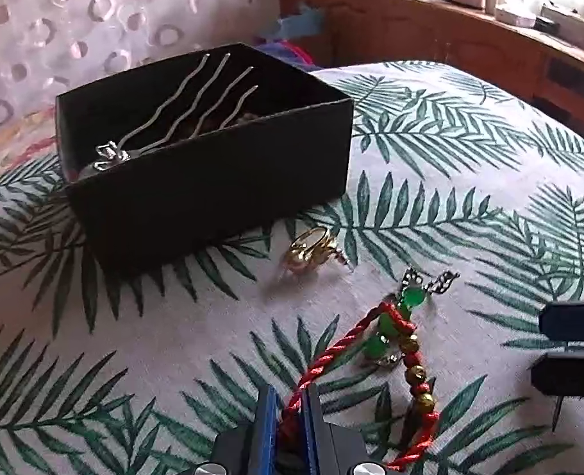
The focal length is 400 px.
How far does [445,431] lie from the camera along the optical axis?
11.4cm

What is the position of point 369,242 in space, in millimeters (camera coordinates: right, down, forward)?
(36, 2, 183)

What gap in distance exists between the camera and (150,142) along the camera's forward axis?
0.241 m

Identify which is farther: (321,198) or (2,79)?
(2,79)

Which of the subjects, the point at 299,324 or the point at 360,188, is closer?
the point at 299,324

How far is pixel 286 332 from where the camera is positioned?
0.478ft

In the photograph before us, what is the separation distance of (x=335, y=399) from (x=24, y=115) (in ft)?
6.834

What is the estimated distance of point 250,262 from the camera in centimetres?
17.3

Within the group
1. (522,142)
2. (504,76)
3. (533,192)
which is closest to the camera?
(533,192)

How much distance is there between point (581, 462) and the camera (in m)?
0.098

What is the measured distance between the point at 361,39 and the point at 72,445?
1845mm

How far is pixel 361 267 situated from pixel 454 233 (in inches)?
2.24

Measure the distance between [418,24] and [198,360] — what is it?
1.583 m

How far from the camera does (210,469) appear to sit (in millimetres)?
72

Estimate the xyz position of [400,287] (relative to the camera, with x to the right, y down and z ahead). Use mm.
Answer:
(46, 20, 161)

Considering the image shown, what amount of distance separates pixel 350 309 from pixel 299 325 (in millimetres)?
21

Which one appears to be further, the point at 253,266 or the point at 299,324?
the point at 253,266

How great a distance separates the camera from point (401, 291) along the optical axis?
157mm

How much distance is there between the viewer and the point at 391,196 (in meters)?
0.209

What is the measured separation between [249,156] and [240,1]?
6.904ft

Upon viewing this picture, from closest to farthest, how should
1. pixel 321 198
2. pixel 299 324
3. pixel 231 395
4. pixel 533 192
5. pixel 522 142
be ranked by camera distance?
pixel 231 395, pixel 299 324, pixel 321 198, pixel 533 192, pixel 522 142

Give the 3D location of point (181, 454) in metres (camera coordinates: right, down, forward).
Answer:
(-0.036, 0.069, 0.110)

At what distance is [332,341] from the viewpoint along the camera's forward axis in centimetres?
14.3
